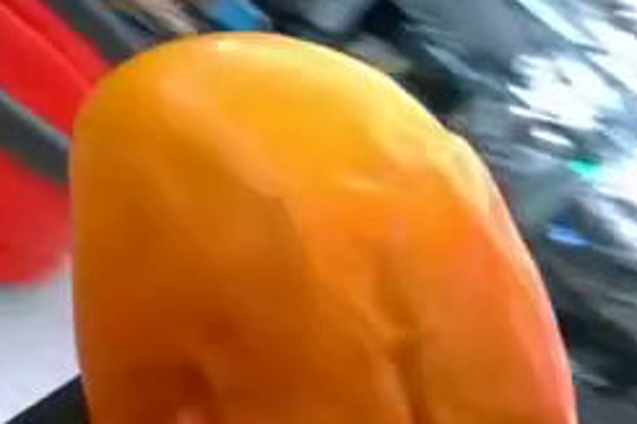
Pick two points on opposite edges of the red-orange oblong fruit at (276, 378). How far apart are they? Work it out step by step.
Real size ≈ 4.5 cm
Edge pixels: (83, 383), (569, 372)
Size in the image = √((569 - 83)² + (383 - 372)²) = 486 px
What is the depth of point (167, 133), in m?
0.077
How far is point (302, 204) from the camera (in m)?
0.074
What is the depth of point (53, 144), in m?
0.231
